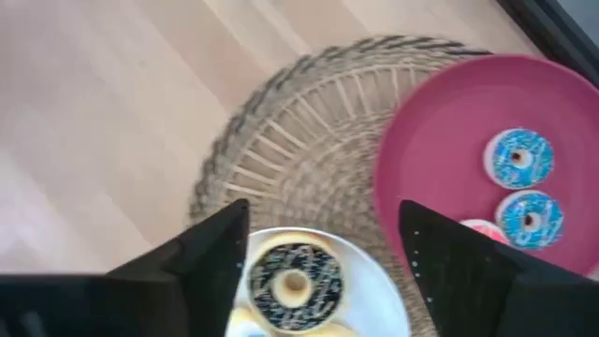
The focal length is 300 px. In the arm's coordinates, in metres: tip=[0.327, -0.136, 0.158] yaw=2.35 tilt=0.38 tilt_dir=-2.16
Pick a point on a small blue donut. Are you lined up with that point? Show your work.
Small blue donut: at (529, 214)
Spot straight below the gripper: (324, 191)
Gap right in the picture: about 0.163 m
Gap up in the picture: about -0.017 m
Picture right, in the arm's axes = (cos(yaw), sin(yaw)) = (cos(2.35), sin(2.35)) = (-0.703, 0.711)
Picture up, in the arm's axes = (-sin(yaw), cos(yaw)) = (-0.711, -0.703)
Move = gap right * picture right + gap up * picture up = 0.163 * (-0.703, 0.711) + (-0.017) * (-0.711, -0.703) = (-0.103, 0.128) m
Target = tip + move = (0.327, -0.136) + (-0.103, 0.128) = (0.224, -0.008) m
Distance to move = sqrt((-0.103)^2 + 0.128^2) = 0.164 m
Lined up (within 0.02 m)? 0.164 >= 0.02, so no
